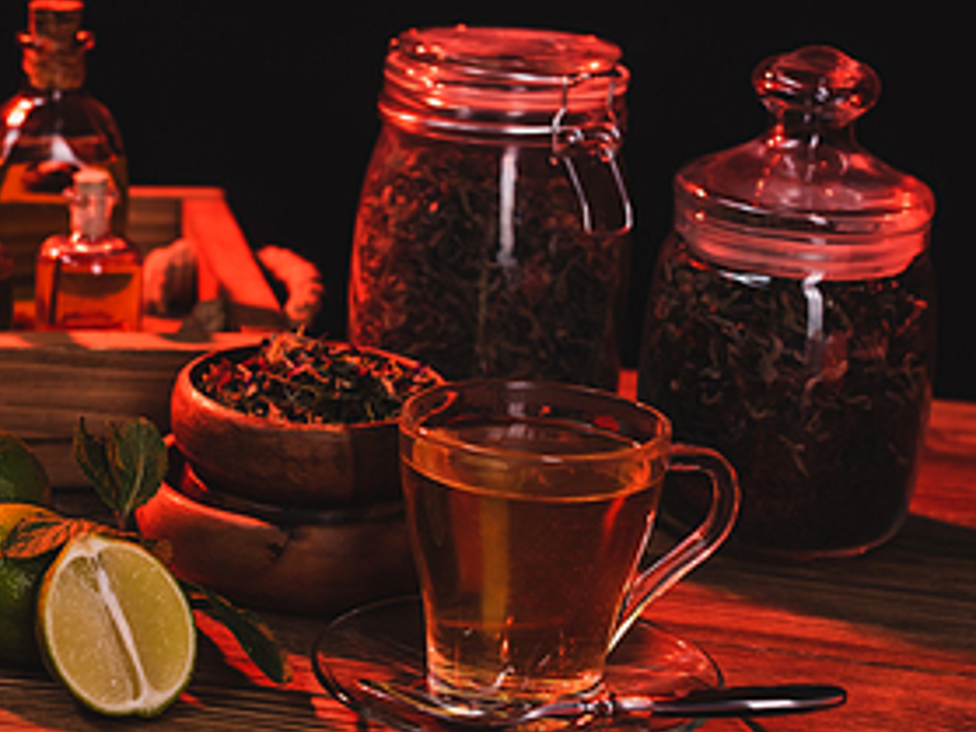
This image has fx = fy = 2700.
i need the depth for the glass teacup Looks like 816 millimetres.
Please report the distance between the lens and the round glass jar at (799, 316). It's roughly 938 millimetres from the lens.
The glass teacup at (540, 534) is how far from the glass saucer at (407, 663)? Approximately 81 millimetres.
